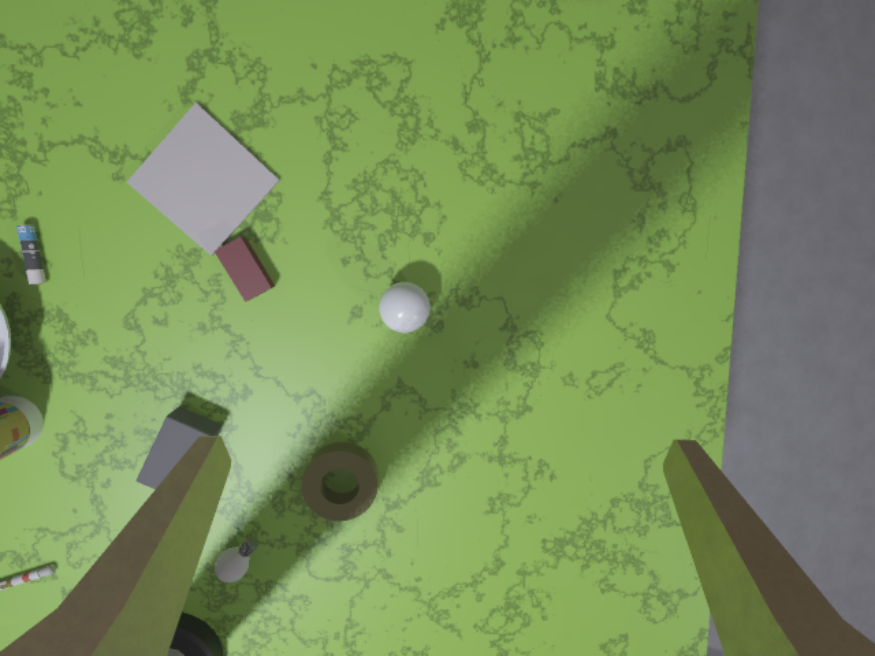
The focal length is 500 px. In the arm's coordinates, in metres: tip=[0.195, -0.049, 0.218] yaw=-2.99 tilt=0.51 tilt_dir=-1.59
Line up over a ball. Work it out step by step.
Ball: pixel (404, 306)
Where the gripper would land: (412, 304)
Error right in the image ~ -0.006 m
Error up in the image ~ -0.001 m
Image right, in the arm's axes = (cos(yaw), sin(yaw)) = (cos(-2.99), sin(-2.99)) = (-0.989, -0.151)
Image up, in the arm's axes = (-sin(yaw), cos(yaw)) = (0.151, -0.989)
Move = error right * image right + error up * image up = -0.006 * (-0.989, -0.151) + (-0.001) * (0.151, -0.989) = (0.006, 0.002) m
Target = tip + move = (0.195, -0.049) + (0.006, 0.002) = (0.201, -0.047) m
Length of the move = sqrt(0.006**2 + 0.002**2) = 0.006 m
Lined up to begin with (within 0.02 m)? 0.006 < 0.02, so yes
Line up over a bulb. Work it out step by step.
Bulb: pixel (235, 561)
Where the gripper would land: (412, 304)
Error right in the image ~ -0.147 m
Error up in the image ~ -0.217 m
Image right, in the arm's axes = (cos(yaw), sin(yaw)) = (cos(-2.99), sin(-2.99)) = (-0.989, -0.151)
Image up, in the arm's axes = (-sin(yaw), cos(yaw)) = (0.151, -0.989)
Move = error right * image right + error up * image up = -0.147 * (-0.989, -0.151) + (-0.217) * (0.151, -0.989) = (0.113, 0.237) m
Target = tip + move = (0.195, -0.049) + (0.113, 0.237) = (0.308, 0.188) m
Length of the move = sqrt(0.113**2 + 0.237**2) = 0.263 m
Lined up to begin with (within 0.02 m)? 0.263 >= 0.02, so no
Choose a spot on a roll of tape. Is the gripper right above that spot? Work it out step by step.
Roll of tape: pixel (335, 500)
Where the gripper would land: (412, 304)
Error right in the image ~ -0.064 m
Error up in the image ~ -0.170 m
Image right, in the arm's axes = (cos(yaw), sin(yaw)) = (cos(-2.99), sin(-2.99)) = (-0.989, -0.151)
Image up, in the arm's axes = (-sin(yaw), cos(yaw)) = (0.151, -0.989)
Move = error right * image right + error up * image up = -0.064 * (-0.989, -0.151) + (-0.170) * (0.151, -0.989) = (0.038, 0.178) m
Target = tip + move = (0.195, -0.049) + (0.038, 0.178) = (0.233, 0.129) m
Length of the move = sqrt(0.038**2 + 0.178**2) = 0.182 m
Lined up (within 0.02 m)? 0.182 >= 0.02, so no
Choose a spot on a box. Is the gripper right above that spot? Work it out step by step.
Box: pixel (174, 443)
Where the gripper would land: (412, 304)
Error right in the image ~ -0.188 m
Error up in the image ~ -0.111 m
Image right, in the arm's axes = (cos(yaw), sin(yaw)) = (cos(-2.99), sin(-2.99)) = (-0.989, -0.151)
Image up, in the arm's axes = (-sin(yaw), cos(yaw)) = (0.151, -0.989)
Move = error right * image right + error up * image up = -0.188 * (-0.989, -0.151) + (-0.111) * (0.151, -0.989) = (0.169, 0.138) m
Target = tip + move = (0.195, -0.049) + (0.169, 0.138) = (0.364, 0.089) m
Length of the move = sqrt(0.169**2 + 0.138**2) = 0.218 m
Lined up (within 0.02 m)? 0.218 >= 0.02, so no
